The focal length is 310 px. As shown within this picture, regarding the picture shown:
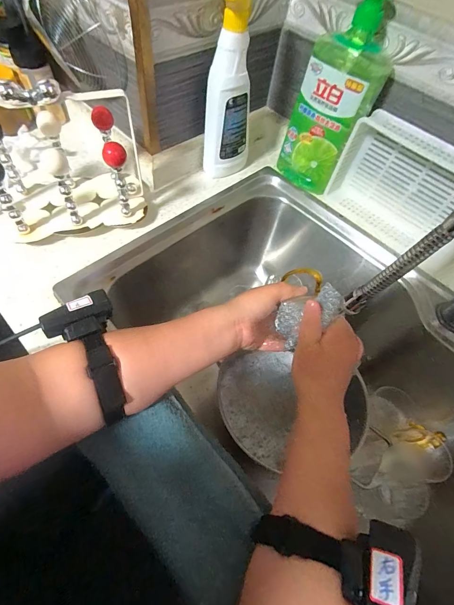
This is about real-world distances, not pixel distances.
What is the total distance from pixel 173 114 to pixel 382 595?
591 millimetres

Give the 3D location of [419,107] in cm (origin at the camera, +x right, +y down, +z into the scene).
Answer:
(27.3, -27.7, 46.0)

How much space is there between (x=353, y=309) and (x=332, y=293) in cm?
4.4

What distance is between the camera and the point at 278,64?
56.5 cm

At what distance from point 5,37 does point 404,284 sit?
2.452 feet

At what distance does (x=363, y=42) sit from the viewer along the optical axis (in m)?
0.421

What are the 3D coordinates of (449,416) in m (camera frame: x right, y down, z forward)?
(0.358, 0.185, 0.518)

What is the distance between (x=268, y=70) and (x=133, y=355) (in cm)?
55.6

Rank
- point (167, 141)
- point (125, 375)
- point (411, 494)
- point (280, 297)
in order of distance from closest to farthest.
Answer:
point (125, 375) < point (280, 297) < point (411, 494) < point (167, 141)

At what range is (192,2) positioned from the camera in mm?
393

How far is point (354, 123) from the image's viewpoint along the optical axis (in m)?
0.467

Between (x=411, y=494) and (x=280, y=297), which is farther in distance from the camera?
(x=411, y=494)

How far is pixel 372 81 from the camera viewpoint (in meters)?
0.433

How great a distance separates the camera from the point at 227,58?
417 mm

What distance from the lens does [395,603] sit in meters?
0.205

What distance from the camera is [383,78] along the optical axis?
0.432m

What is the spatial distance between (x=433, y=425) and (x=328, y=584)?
40.0cm

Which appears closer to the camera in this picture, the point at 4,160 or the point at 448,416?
the point at 4,160

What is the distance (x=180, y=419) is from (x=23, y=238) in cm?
32.8

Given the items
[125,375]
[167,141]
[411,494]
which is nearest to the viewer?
[125,375]

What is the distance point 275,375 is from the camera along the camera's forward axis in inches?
22.79

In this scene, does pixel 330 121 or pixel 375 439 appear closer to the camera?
pixel 330 121

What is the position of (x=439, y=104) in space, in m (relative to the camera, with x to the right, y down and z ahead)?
(0.288, -0.269, 0.441)
